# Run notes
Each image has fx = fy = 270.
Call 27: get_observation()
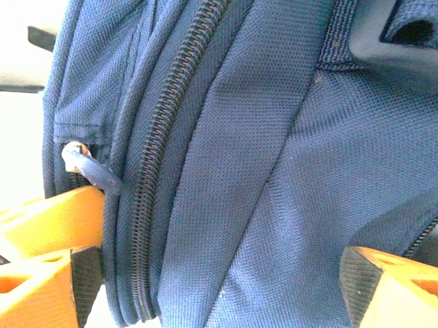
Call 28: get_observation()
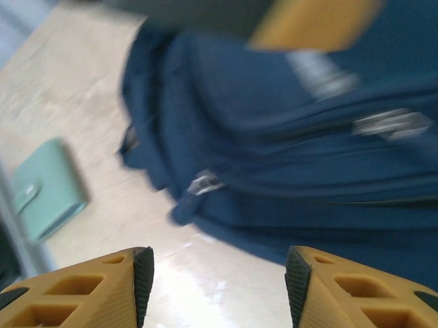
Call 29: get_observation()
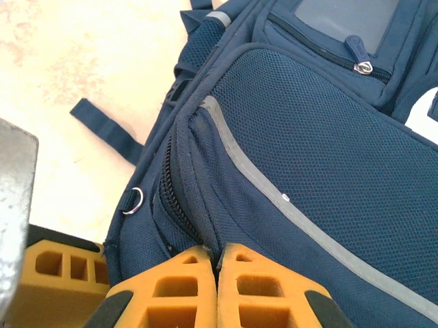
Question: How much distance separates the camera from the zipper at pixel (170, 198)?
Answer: 11.2 cm

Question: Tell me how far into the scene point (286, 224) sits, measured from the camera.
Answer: 13.6 cm

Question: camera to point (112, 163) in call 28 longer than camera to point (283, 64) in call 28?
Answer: Yep

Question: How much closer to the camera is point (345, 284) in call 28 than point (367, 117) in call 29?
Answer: 9.0 cm

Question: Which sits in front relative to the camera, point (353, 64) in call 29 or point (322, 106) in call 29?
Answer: Point (322, 106) in call 29

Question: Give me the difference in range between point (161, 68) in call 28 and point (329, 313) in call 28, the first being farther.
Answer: 19.1 cm

